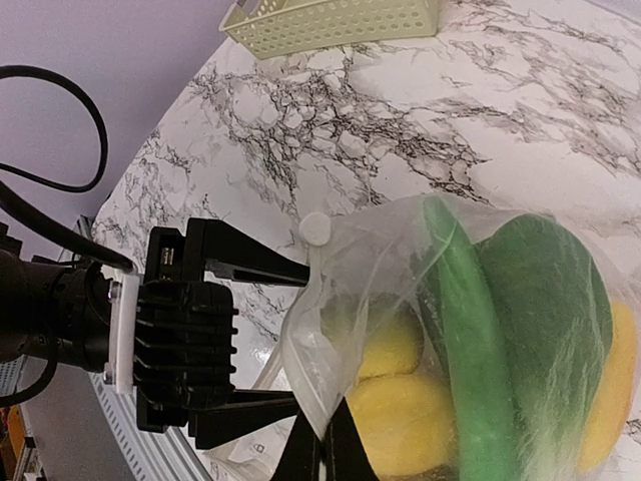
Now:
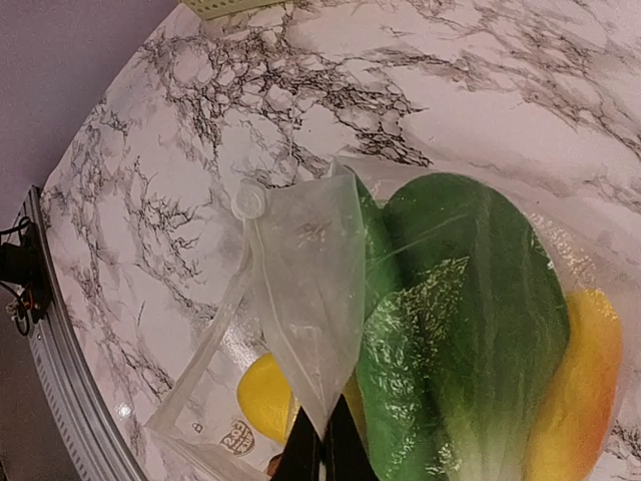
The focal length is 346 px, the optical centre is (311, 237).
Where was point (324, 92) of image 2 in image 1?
[395, 141]
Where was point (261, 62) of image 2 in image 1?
[329, 107]
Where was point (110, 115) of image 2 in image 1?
[167, 150]
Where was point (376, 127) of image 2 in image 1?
[447, 177]
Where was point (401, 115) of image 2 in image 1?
[468, 166]
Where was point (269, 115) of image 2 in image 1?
[344, 161]
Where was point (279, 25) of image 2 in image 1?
[341, 69]
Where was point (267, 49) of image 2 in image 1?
[333, 94]
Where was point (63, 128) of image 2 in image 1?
[112, 160]
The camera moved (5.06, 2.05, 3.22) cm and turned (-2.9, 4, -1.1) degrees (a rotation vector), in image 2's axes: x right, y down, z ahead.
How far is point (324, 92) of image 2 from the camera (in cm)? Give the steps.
In image 1: (395, 141)
Lens distortion: too large to triangulate
Depth by eye ≈ 29.1 cm
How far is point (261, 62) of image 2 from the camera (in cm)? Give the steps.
In image 1: (329, 107)
Lens distortion: too large to triangulate
Depth by eye ≈ 33.7 cm
